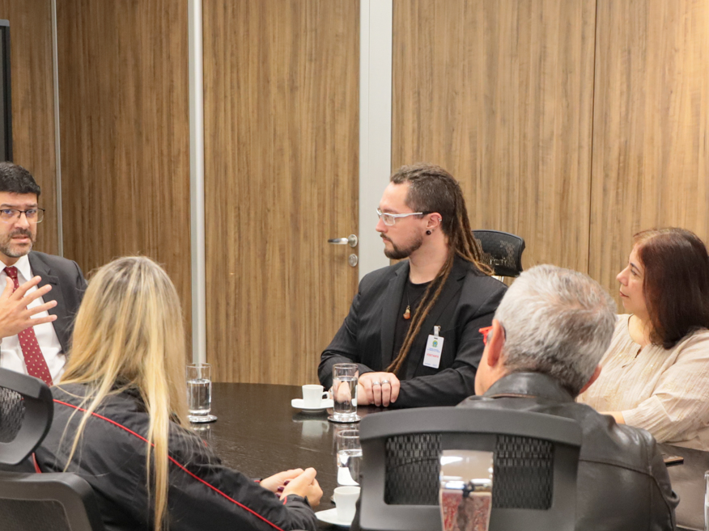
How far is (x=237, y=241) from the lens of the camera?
6770 millimetres

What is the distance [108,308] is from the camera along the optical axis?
2209mm

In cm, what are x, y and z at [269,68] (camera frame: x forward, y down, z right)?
(656, -103, -44)

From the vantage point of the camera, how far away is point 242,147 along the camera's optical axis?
670cm

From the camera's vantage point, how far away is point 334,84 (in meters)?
6.32

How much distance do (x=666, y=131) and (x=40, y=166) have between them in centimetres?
380

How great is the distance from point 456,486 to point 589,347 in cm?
89

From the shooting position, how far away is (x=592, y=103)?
17.8ft

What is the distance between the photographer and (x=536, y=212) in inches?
221

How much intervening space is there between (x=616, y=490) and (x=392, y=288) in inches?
91.1

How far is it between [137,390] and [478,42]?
3.91 meters

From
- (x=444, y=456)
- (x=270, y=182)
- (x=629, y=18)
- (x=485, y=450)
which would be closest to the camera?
(x=444, y=456)

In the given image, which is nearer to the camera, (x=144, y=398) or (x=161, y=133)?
(x=144, y=398)

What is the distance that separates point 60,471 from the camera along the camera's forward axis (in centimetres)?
205

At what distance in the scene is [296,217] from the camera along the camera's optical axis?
6.53 m

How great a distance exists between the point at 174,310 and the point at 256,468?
78cm

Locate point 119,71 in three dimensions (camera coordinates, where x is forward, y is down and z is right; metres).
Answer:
(7.10, -1.08, -1.32)

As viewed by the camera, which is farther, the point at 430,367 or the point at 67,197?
the point at 67,197

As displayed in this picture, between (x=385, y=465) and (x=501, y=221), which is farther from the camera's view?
(x=501, y=221)

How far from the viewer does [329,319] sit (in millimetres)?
6449

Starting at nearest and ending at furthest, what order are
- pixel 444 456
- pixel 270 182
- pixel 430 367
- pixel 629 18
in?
pixel 444 456, pixel 430 367, pixel 629 18, pixel 270 182

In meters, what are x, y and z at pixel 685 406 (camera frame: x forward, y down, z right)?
(3.23, 0.37, 0.88)

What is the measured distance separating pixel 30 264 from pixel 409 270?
1.28 metres
